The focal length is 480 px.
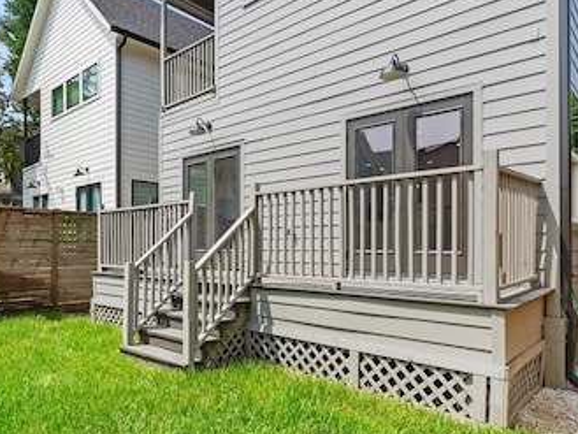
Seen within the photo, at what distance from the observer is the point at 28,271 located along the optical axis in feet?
26.5

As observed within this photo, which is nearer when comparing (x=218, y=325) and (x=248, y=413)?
(x=248, y=413)

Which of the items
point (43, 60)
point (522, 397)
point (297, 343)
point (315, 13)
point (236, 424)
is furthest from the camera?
point (43, 60)

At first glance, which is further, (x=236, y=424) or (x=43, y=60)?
(x=43, y=60)

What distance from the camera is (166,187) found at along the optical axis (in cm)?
885

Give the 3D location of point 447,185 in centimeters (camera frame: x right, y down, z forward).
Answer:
(166, -32, 547)

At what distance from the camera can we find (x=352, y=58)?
6244mm

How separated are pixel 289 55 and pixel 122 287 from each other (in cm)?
430

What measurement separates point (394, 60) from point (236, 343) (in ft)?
12.0

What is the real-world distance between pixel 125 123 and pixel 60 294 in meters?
4.48

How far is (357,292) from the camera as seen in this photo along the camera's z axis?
15.0 feet

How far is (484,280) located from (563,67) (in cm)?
224

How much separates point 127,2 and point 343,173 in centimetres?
1036

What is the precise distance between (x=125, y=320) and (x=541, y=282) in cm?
448

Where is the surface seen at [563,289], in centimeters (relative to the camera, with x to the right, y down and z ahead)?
(260, 72, 498)

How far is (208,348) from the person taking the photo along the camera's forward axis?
16.5 feet

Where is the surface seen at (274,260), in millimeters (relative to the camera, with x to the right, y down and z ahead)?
(-190, 505, 5355)

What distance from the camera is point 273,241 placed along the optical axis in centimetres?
535

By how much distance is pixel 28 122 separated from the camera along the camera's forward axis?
16.4m

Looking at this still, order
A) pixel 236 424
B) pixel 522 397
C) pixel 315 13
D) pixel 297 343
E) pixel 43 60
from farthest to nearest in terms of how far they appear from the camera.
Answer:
pixel 43 60
pixel 315 13
pixel 297 343
pixel 522 397
pixel 236 424

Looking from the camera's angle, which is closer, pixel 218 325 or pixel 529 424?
pixel 529 424

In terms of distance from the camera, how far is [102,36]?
11.5m

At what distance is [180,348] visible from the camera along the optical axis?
16.9 feet
